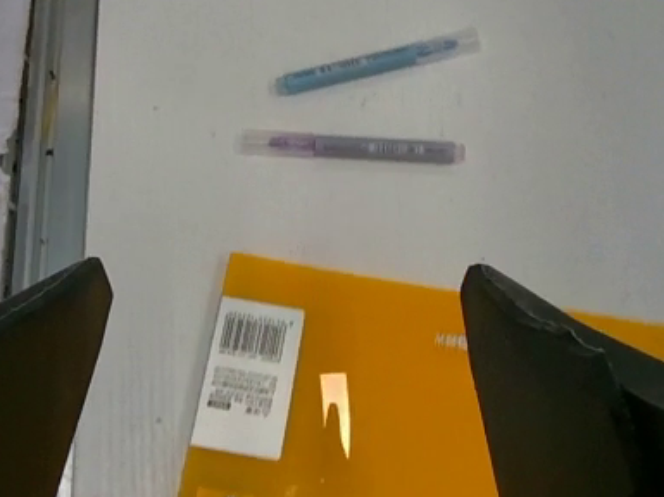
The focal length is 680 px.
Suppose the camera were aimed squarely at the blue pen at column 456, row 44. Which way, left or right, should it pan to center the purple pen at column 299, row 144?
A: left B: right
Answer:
A
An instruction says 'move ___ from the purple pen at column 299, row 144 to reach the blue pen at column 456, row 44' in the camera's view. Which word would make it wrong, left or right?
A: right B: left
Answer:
B
